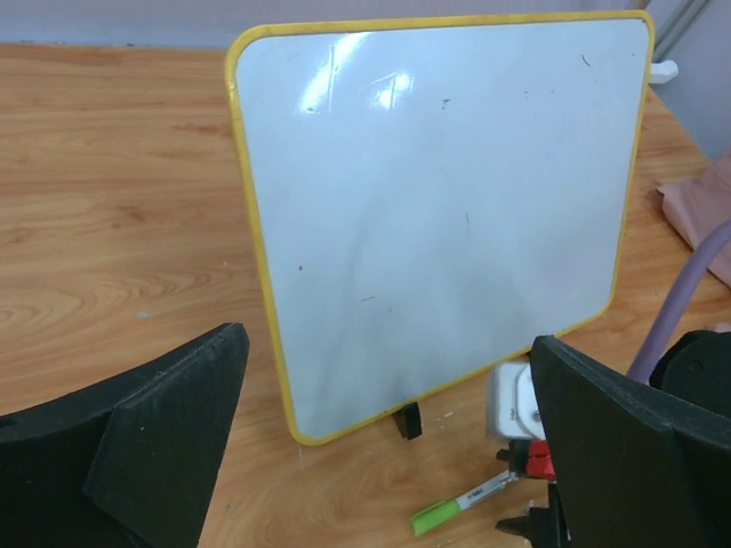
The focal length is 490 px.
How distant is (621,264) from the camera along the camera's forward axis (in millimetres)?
577

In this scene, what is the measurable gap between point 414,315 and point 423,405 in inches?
4.15

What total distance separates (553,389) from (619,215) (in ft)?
1.257

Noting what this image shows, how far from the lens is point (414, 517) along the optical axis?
1.222 feet

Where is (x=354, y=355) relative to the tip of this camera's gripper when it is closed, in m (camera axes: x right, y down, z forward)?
(-0.014, 0.038, 0.202)

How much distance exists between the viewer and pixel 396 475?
392 millimetres

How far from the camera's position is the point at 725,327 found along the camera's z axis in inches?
20.95

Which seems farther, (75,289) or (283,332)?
(75,289)

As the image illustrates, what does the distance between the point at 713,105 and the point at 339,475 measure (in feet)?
2.784

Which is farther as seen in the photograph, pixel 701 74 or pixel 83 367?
pixel 701 74

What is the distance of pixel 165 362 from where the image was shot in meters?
0.110

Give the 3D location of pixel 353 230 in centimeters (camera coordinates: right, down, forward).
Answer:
(-0.7, -2.8, 31.6)

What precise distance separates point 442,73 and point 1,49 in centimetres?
49.9

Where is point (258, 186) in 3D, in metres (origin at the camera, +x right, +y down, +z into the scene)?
(-0.059, -0.048, 0.277)

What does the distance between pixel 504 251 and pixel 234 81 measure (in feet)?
0.779

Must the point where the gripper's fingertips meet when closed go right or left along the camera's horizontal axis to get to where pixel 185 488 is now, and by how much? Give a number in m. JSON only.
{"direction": "left", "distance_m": 0.046}

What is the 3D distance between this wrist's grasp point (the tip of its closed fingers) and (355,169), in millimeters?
175

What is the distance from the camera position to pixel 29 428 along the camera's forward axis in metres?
0.070

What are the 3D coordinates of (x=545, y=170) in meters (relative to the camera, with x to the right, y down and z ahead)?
(0.141, -0.081, 0.380)

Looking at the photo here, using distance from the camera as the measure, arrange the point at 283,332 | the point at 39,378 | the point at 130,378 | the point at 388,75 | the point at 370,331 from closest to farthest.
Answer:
the point at 130,378, the point at 388,75, the point at 283,332, the point at 370,331, the point at 39,378

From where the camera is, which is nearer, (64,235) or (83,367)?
(83,367)

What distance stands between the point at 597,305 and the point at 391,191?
0.283 m

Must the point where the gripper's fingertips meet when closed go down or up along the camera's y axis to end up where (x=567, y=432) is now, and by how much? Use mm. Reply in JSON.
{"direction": "down", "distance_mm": 18}

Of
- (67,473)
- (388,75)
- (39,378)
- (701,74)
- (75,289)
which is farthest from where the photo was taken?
(701,74)

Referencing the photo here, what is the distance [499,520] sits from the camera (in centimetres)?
39.0

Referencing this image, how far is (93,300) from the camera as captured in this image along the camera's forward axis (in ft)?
1.357

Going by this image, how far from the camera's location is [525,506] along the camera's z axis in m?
0.401
